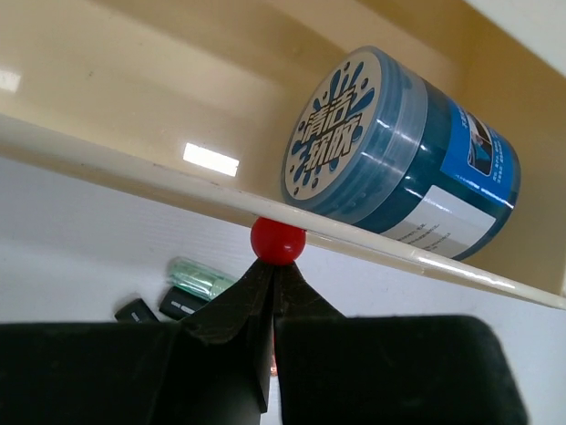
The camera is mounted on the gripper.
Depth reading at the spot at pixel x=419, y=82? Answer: Approx. 12.5cm.
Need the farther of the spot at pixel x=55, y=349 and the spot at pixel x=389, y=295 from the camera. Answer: The spot at pixel x=389, y=295.
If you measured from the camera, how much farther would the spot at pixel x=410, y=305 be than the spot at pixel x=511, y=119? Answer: Approx. 24.8cm.
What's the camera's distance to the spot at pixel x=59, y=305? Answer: Approx. 26.8cm.
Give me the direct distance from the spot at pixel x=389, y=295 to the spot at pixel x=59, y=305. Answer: Approx. 32.4cm.
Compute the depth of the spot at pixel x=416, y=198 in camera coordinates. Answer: Approx. 11.8cm.
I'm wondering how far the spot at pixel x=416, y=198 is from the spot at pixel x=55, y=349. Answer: Approx. 10.9cm.
